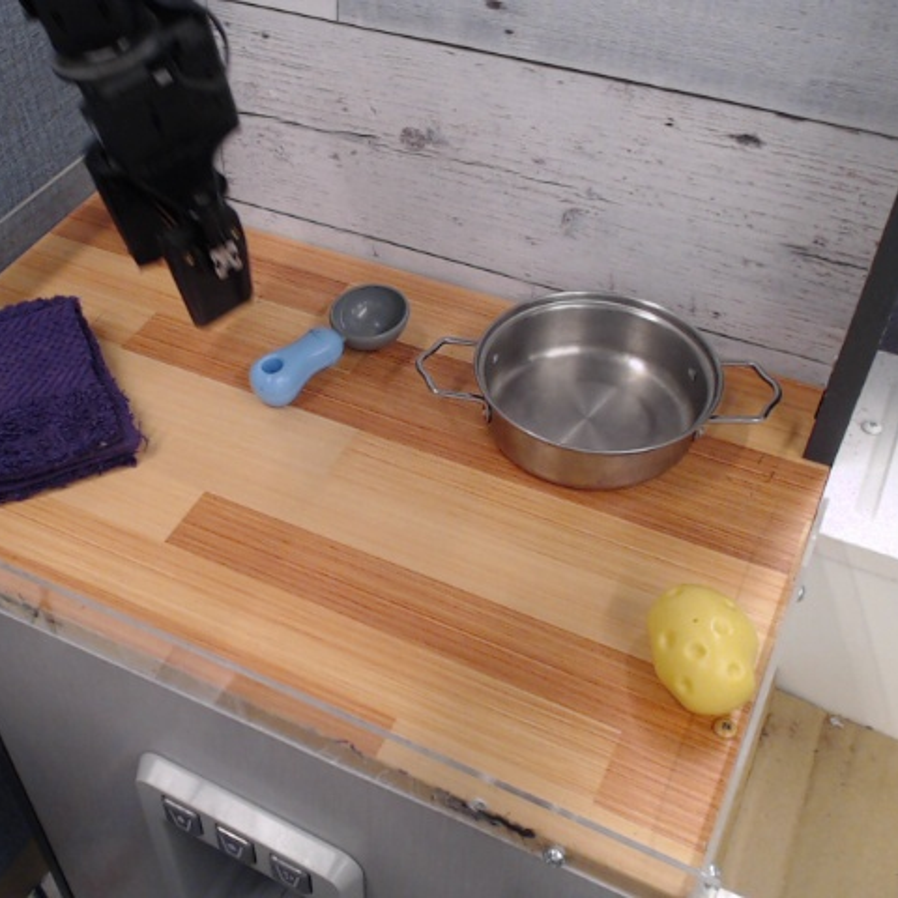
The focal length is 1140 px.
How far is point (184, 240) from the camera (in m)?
0.415
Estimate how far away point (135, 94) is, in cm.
39.9
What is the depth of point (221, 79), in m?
0.415
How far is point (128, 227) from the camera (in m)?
0.481
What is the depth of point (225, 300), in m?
0.455
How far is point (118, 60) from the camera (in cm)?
38.6
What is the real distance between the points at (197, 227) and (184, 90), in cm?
4.9
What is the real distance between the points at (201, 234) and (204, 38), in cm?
6.8
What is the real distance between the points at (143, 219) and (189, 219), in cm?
7.5
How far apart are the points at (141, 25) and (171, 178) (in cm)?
5.3
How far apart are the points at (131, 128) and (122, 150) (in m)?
0.010
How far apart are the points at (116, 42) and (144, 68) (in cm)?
1.2
